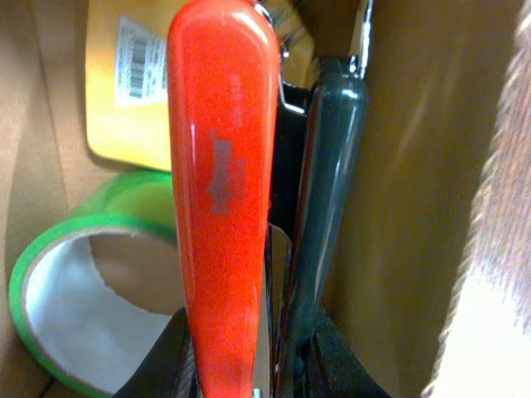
For the jaws to point directly at the tape roll at pixel x=88, y=334, the camera frame direction is down.
The sideways correction needed to align the end effector with the tape roll at pixel x=88, y=334 is 72 mm to the left.
Measured along the approach axis, the fingertips are short of the tape roll at pixel x=88, y=334 by 46 mm.
